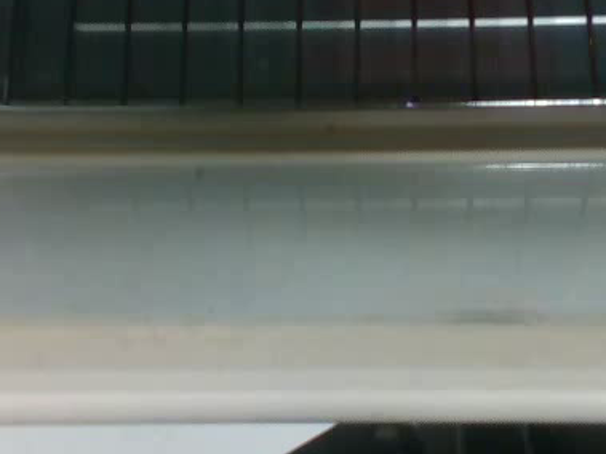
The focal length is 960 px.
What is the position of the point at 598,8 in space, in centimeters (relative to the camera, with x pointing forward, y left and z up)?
(41.2, -12.7, 9.4)

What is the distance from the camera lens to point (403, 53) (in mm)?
414

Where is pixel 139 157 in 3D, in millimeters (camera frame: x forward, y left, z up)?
(407, 68, 29)

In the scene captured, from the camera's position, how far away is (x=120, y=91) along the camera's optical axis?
16.40 inches

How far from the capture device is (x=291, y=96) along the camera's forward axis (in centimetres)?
41.2

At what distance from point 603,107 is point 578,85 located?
17 mm

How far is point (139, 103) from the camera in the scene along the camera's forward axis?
1.340 ft

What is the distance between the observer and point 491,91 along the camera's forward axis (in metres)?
0.405

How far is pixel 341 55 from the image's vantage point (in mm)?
416

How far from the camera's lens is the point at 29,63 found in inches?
16.35

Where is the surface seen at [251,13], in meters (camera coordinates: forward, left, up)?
(0.424, 0.022, 0.094)

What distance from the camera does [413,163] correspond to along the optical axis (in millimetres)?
407

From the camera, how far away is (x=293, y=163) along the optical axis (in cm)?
40.9

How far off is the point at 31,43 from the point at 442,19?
17.6 centimetres

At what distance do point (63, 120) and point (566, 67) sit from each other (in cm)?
21.0

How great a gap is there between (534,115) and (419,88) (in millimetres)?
50

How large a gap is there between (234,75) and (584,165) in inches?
6.07

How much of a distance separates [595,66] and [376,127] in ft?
0.321
